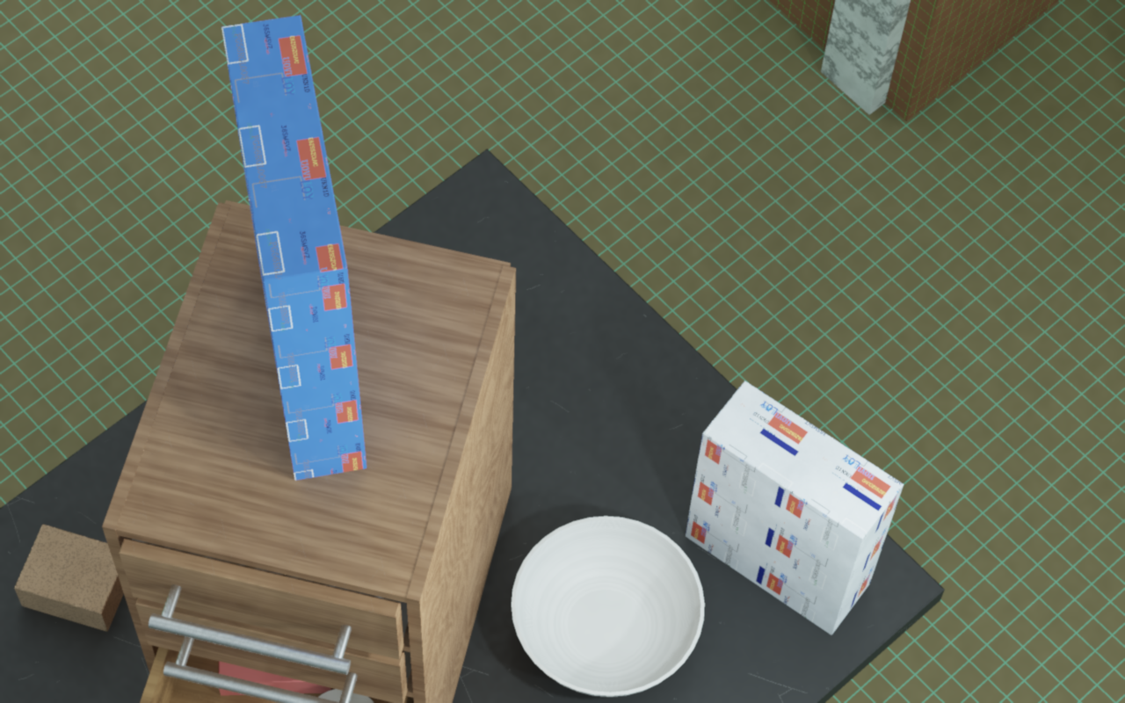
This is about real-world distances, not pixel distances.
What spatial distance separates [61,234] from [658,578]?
1418 millimetres

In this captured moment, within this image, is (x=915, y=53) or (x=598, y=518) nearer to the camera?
(x=598, y=518)

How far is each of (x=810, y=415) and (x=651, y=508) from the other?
1.03m

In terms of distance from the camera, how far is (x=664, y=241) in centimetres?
340.2

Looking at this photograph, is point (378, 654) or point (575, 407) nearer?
point (378, 654)

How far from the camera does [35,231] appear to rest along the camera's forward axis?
338.3 cm

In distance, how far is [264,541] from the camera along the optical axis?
1.83 m

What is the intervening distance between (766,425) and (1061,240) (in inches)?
56.45

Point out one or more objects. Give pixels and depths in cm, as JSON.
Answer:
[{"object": "bowl", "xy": [607, 606], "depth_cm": 223.6}]

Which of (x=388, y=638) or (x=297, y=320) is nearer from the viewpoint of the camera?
(x=297, y=320)

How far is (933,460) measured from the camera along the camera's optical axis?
325.7 cm

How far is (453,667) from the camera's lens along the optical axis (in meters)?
2.14

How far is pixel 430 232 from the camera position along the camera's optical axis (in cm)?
241.7

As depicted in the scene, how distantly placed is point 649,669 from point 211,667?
1.253ft

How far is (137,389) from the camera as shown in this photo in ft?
10.75

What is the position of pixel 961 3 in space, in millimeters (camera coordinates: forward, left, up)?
(3323, -524, 456)

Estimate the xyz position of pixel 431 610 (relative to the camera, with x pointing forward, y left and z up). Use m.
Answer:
(1.896, 0.098, -0.194)

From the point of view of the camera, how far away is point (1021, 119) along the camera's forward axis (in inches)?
138.16
